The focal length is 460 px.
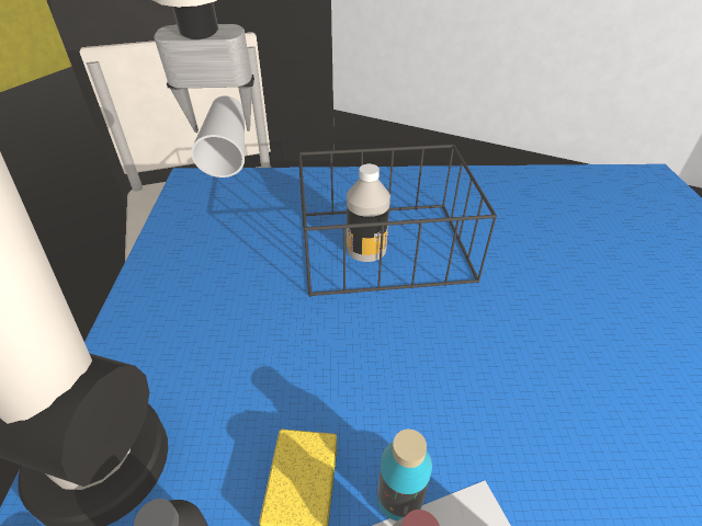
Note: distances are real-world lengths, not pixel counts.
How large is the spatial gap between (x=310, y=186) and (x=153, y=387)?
0.51 meters

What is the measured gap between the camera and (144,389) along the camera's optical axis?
1.519ft

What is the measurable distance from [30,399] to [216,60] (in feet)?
1.28

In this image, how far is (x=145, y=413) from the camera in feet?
1.55

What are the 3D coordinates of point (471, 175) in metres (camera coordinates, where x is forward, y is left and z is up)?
(0.726, -0.190, 0.138)

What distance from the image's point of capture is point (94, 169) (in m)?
2.32

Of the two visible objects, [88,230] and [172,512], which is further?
[88,230]

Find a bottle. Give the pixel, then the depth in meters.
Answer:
[366, 208], 0.700 meters

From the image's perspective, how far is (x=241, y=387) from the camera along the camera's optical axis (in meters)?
0.59

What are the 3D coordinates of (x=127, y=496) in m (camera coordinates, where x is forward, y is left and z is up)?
(0.461, 0.223, -0.234)

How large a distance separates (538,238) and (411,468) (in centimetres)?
54.6

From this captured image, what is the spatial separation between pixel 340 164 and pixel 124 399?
2040 mm

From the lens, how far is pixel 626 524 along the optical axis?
0.47 metres

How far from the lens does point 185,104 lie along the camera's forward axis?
22.87 inches

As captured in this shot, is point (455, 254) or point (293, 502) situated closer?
point (293, 502)

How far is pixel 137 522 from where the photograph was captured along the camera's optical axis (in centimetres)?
35.0

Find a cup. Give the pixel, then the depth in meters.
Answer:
(217, 149), 0.639 meters

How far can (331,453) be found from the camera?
0.49 m

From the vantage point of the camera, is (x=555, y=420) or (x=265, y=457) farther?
(x=555, y=420)
